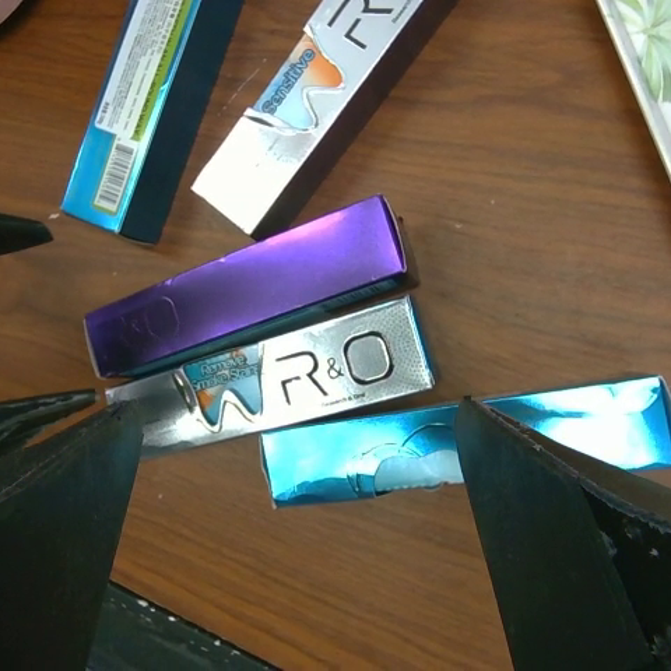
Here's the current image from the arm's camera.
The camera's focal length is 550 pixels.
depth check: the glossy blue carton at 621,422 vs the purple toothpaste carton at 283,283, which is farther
purple toothpaste carton

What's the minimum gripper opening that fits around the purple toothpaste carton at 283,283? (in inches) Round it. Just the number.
2

